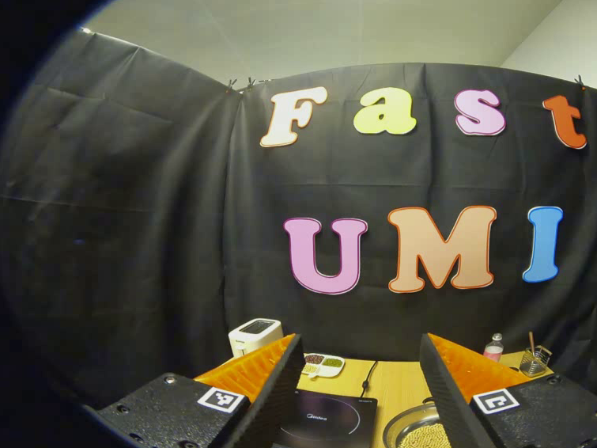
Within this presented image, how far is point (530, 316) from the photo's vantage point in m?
0.53

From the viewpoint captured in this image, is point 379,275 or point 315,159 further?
point 315,159

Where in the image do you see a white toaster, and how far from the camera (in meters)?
(254, 336), 0.683 meters

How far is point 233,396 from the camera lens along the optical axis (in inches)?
2.87

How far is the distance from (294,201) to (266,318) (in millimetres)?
498

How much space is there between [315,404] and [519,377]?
0.59 m

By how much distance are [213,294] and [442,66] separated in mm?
1306

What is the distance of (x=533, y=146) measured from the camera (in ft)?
1.72

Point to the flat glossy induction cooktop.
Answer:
(323, 428)

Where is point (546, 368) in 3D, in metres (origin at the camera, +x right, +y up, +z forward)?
(0.720, -0.539, 0.361)

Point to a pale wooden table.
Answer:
[394,377]

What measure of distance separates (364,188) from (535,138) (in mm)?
645

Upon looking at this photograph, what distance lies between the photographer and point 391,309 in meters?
0.72

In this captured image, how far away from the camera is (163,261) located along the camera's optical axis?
0.78 metres

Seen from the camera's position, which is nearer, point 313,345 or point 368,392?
point 368,392

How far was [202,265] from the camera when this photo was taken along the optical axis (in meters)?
0.90

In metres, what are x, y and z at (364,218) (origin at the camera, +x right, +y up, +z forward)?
(0.202, 0.021, 0.762)

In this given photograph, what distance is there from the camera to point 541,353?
0.40 m

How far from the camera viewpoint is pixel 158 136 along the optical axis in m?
0.78
